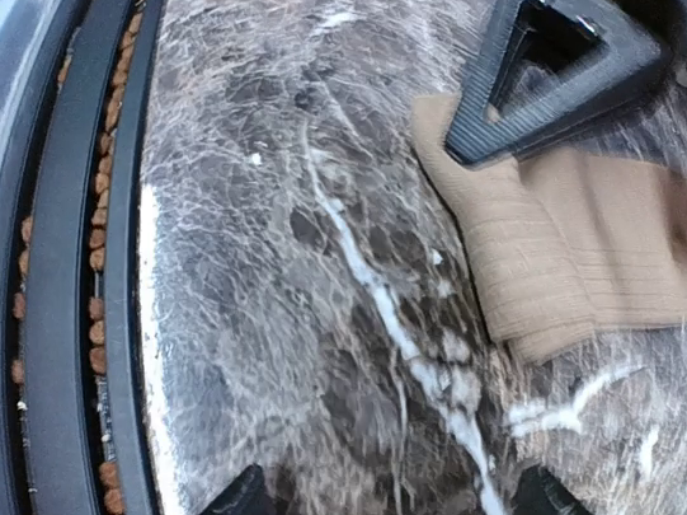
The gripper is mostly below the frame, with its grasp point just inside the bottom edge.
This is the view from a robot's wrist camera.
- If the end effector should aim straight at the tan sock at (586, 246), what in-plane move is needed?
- right: 0.077 m, up: 0.025 m
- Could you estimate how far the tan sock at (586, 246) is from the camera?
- 0.164 m
